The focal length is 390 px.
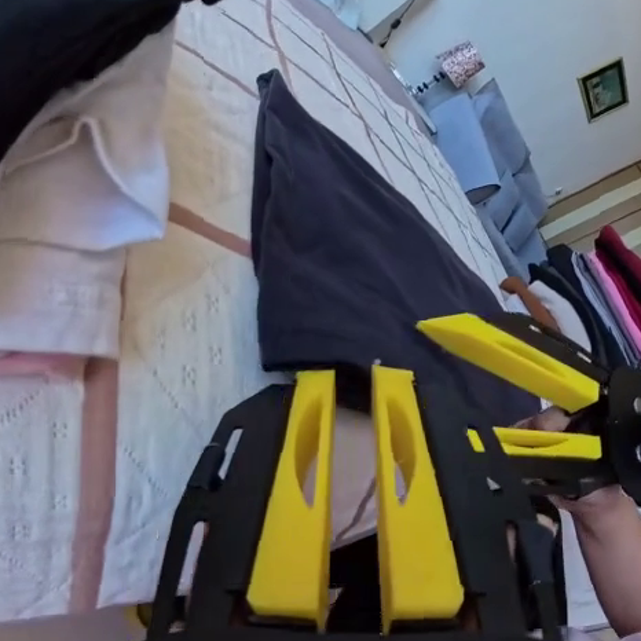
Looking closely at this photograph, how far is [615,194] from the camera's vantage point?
337.8 centimetres

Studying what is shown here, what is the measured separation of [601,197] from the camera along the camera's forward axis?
3.483 m

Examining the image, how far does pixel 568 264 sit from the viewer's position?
0.825 m

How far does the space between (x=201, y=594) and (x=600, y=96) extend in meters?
4.030

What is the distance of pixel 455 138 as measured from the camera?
230.1 centimetres

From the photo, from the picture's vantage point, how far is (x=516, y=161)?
2860 millimetres

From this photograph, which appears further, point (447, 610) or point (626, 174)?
point (626, 174)

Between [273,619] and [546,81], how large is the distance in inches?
141.49

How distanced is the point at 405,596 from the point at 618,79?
4025mm

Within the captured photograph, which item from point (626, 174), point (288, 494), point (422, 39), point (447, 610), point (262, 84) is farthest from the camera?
point (626, 174)

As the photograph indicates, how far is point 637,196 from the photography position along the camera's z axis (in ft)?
10.514

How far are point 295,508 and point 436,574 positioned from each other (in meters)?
0.032

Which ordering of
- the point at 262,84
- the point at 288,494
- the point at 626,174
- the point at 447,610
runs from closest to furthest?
the point at 447,610, the point at 288,494, the point at 262,84, the point at 626,174

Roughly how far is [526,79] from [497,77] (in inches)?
10.32

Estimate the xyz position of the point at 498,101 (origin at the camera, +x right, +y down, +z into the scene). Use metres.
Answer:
(1.249, -1.640, 2.415)

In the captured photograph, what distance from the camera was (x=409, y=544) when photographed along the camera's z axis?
0.065 m

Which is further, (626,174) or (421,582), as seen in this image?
(626,174)

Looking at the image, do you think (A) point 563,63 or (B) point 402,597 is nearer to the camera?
(B) point 402,597

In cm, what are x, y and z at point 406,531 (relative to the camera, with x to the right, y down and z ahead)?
(1.7, 4.1, 6.7)

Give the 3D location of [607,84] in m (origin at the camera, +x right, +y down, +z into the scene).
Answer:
(2.365, -2.133, 2.421)

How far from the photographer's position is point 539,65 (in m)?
2.323

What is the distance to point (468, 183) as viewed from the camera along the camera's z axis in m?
2.182

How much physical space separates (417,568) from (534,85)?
352.3cm
